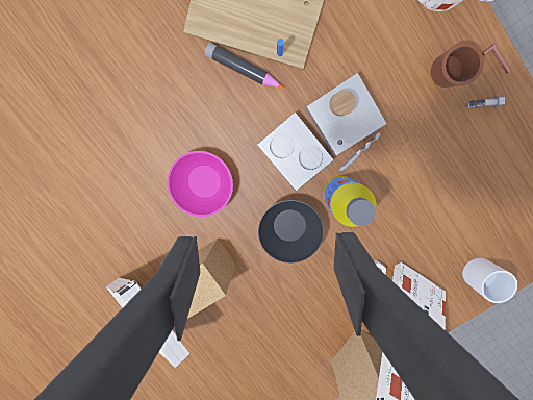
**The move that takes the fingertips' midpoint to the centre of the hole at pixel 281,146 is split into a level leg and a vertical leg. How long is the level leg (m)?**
0.040

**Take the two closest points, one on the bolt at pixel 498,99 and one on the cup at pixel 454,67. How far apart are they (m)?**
0.026

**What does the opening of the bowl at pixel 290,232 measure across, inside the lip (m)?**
0.089

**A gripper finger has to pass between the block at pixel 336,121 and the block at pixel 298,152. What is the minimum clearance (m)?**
0.006

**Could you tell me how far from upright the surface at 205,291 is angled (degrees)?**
90

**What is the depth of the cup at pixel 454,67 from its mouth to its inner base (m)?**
0.036

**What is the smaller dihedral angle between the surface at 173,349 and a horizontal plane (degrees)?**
38

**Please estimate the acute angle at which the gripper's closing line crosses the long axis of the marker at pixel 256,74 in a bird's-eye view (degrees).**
28

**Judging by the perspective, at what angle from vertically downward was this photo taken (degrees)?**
11

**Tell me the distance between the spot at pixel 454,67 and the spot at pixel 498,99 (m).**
0.072

